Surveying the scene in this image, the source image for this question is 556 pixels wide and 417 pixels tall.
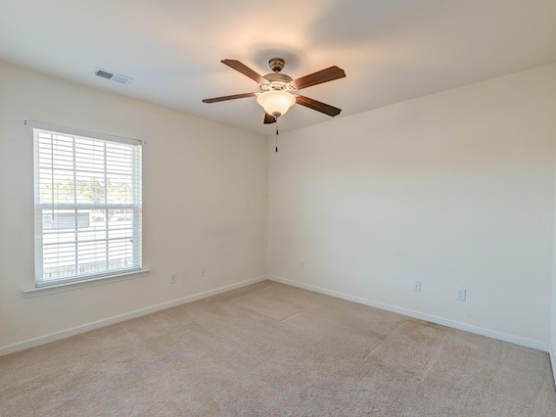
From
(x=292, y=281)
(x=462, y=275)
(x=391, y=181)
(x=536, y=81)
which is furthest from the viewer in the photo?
(x=292, y=281)

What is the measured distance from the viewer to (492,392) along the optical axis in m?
1.97

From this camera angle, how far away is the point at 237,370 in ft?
7.39

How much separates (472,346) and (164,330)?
9.91 ft

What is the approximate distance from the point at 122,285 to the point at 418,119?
152 inches

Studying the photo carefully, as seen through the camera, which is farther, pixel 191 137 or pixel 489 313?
pixel 191 137

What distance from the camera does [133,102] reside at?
3262 mm

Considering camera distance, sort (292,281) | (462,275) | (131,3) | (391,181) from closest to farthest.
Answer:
1. (131,3)
2. (462,275)
3. (391,181)
4. (292,281)

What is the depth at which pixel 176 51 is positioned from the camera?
2257mm

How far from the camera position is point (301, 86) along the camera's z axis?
2.09 m

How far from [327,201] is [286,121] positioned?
51.0 inches

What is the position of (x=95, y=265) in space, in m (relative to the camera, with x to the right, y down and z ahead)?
(-1.94, 0.61, 3.03)

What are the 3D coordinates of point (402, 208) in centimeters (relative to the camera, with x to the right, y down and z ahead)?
(151, -1, 335)

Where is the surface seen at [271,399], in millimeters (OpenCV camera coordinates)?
(-41, 1305, 1915)

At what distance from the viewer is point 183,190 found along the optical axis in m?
3.76

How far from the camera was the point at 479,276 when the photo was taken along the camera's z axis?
280 cm

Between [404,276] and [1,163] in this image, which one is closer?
[1,163]

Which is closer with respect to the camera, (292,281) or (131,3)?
(131,3)

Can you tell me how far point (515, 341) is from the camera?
8.51 feet

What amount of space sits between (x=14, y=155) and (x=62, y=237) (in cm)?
83

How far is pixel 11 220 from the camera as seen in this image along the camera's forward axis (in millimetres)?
2529

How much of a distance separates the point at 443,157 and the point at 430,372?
2120 mm

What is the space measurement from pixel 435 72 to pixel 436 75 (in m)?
0.07
